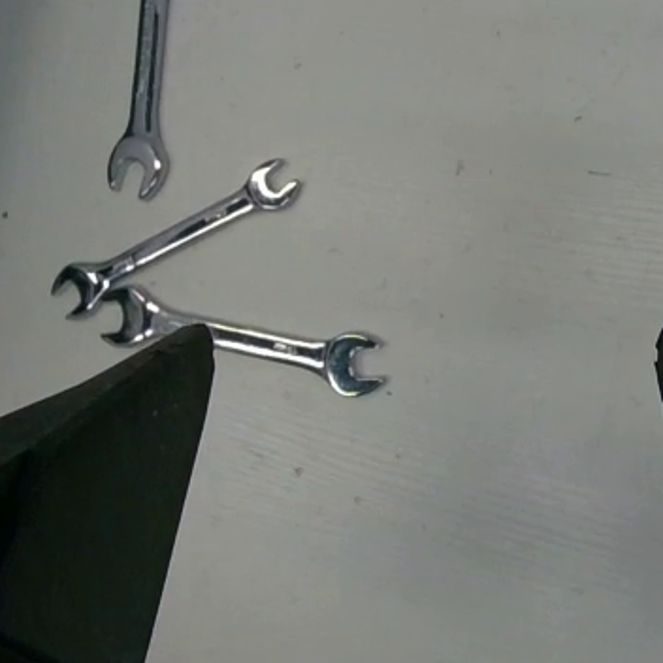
Suppose the silver open-end wrench near (89, 279) doesn't move. Would the gripper need to move left to come in line with it? Format: JSON -> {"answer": true}
Which way sideways should the larger wrench near (149, 321) move so that it sits halfway across the photo horizontally? Format: JSON -> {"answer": "right"}
